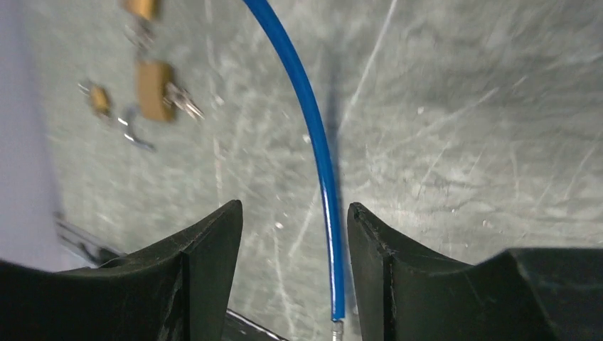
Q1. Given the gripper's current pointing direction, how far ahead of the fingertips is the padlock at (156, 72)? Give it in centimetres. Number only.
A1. 22

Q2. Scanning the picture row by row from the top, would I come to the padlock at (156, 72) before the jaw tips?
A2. yes

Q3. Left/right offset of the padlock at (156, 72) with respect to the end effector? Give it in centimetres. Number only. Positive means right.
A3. -16

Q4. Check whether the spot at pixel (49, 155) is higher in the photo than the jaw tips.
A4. yes

